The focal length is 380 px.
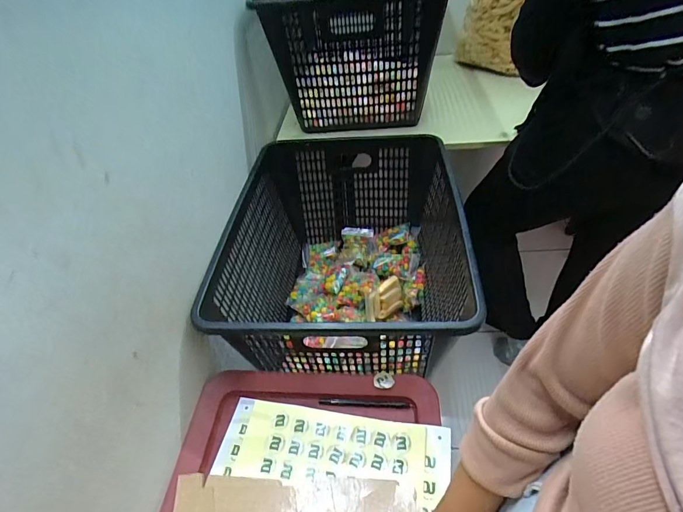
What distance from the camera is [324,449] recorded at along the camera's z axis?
54.1cm

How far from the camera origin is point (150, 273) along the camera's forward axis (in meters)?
0.506

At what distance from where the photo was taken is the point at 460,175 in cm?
98.2

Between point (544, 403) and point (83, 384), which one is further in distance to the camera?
point (83, 384)

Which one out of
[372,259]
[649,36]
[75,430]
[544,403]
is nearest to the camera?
[544,403]

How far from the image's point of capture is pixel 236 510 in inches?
19.53

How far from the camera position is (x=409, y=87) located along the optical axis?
2.901 ft

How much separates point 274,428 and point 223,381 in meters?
0.111

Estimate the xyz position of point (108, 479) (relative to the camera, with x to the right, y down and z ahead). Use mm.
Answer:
(-255, 244, 419)

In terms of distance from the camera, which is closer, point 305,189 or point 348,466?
point 348,466

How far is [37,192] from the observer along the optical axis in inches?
13.49

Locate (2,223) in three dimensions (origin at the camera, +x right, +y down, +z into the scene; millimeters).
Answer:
(-275, -27, 310)

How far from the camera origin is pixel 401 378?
1.945ft

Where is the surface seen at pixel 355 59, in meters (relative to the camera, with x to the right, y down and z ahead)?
(0.030, -0.420, 0.816)

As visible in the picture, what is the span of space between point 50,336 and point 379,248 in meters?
0.755

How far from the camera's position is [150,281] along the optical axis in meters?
0.504

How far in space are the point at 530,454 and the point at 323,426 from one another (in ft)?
0.998

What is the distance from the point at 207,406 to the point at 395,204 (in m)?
0.646

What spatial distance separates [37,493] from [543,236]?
1748 millimetres

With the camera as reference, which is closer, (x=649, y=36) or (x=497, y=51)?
(x=649, y=36)

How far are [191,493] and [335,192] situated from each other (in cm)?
70.6

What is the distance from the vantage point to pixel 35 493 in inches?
13.24

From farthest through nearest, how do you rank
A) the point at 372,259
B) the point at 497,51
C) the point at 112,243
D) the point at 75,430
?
the point at 497,51, the point at 372,259, the point at 112,243, the point at 75,430
